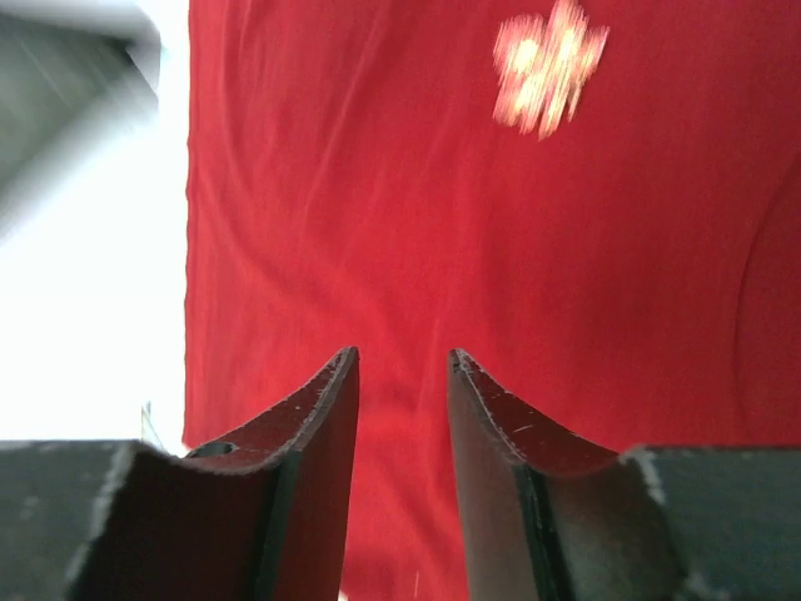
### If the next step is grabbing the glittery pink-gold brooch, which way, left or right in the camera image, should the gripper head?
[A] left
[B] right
B

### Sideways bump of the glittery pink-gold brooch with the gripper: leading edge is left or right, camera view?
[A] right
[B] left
A

